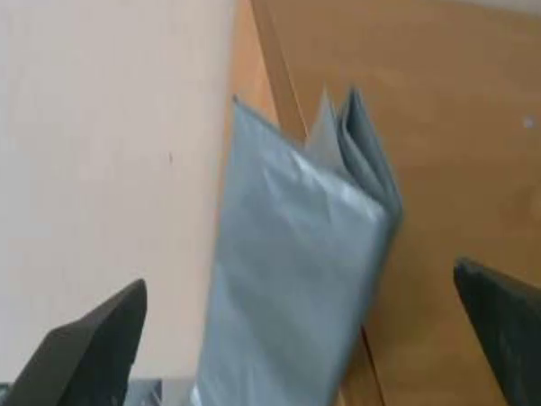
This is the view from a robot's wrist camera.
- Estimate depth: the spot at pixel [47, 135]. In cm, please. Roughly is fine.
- Roughly 39 centimeters.
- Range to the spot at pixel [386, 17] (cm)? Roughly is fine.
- The depth is 33 centimeters.
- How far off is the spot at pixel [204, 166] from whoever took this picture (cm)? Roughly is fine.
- 43 centimeters.
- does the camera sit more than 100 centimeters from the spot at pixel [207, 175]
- No.
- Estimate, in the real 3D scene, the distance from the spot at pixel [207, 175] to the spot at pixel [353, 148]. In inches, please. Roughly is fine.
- Roughly 13 inches in a straight line.
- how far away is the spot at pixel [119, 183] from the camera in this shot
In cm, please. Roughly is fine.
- Approximately 43 centimeters.
